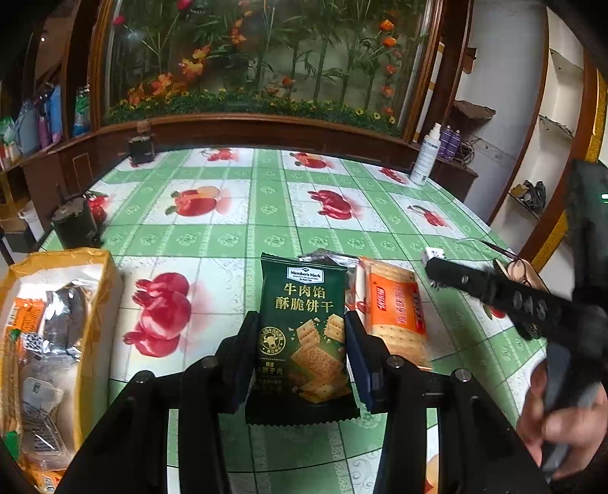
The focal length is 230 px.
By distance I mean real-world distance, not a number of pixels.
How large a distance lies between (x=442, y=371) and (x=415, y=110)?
1447mm

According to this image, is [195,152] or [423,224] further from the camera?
[195,152]

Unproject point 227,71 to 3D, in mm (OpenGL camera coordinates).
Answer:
(-368, 911, -843)

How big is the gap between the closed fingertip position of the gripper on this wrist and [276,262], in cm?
3.4

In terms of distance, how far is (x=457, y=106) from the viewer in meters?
1.028

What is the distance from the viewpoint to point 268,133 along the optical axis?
1.054m

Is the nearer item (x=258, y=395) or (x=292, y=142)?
(x=258, y=395)

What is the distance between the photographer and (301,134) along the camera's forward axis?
43.07 inches

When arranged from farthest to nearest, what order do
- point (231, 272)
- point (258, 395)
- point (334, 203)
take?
point (334, 203) > point (231, 272) > point (258, 395)

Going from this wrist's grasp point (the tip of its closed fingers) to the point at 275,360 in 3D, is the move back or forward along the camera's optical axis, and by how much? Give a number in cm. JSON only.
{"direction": "back", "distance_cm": 3.0}

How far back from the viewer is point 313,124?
105.6 cm

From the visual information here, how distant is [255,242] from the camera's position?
0.856ft

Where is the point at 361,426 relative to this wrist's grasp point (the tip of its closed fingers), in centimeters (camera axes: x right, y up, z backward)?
(4.3, -8.9, -0.1)

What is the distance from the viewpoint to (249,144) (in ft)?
3.502

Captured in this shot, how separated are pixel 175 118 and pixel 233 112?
301 millimetres

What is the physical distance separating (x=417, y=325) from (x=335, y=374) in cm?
11.8

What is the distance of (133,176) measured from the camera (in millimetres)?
346

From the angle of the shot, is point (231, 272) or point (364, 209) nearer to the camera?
point (231, 272)

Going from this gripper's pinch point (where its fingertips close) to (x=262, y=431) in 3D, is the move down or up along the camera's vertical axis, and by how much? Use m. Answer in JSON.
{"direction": "down", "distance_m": 0.082}

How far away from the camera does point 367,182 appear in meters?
0.461

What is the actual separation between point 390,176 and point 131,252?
0.563 meters

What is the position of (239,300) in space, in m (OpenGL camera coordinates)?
(-0.056, -0.040, -0.199)

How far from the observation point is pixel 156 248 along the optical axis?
22.5 cm

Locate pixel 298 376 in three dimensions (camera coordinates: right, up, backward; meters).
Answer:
(-0.002, -0.056, -0.098)

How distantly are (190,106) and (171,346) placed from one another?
120.5cm

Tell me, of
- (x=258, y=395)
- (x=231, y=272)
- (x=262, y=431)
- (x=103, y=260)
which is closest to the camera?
(x=258, y=395)

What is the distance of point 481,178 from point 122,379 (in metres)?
1.918
